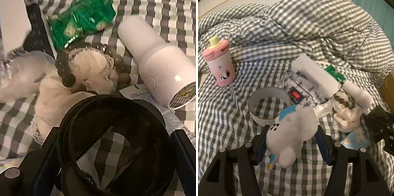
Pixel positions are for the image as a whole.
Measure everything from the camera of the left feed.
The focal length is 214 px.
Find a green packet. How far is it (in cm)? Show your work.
Position in the image: (84, 17)
Edge pixels: (51, 39), (111, 1)
Span in the image = √((111 − 51)² + (39 − 1)²) = 71 px
Actual span ≈ 7.5 cm
Distance from the camera = focal length × actual span / span in the image = 214 × 7.5 / 71 = 22.6 cm
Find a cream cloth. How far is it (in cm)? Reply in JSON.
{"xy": [64, 93], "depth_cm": 16.0}
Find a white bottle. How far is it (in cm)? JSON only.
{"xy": [160, 59], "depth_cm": 16.2}
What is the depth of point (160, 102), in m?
0.165
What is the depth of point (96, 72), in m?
0.184
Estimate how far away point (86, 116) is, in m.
0.116
